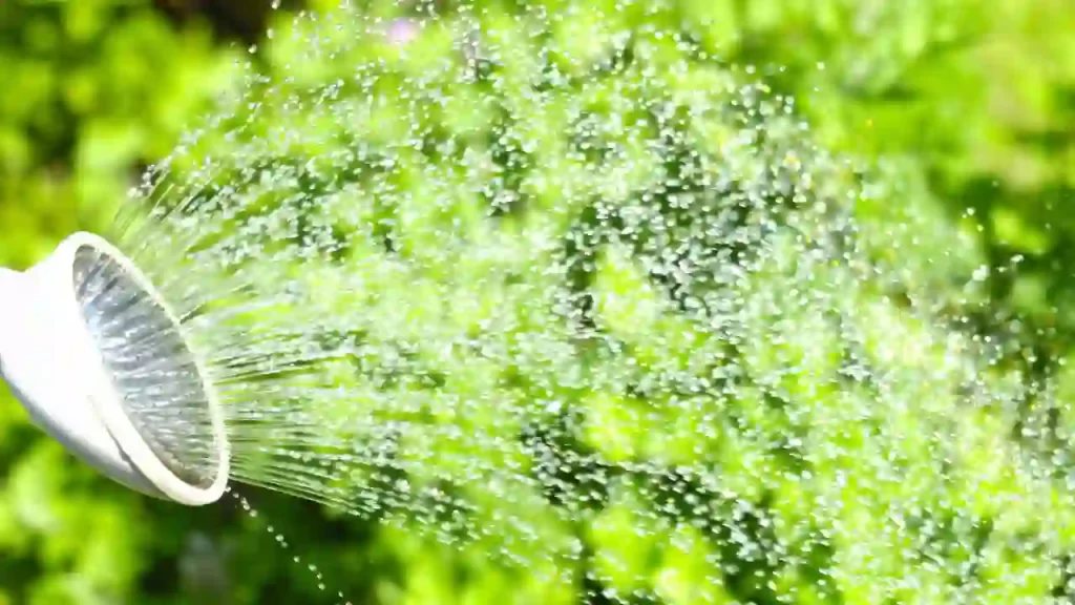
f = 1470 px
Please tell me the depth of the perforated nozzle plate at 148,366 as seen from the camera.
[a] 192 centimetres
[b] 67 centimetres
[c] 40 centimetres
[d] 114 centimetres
c
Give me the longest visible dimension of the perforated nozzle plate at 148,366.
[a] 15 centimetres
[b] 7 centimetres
b
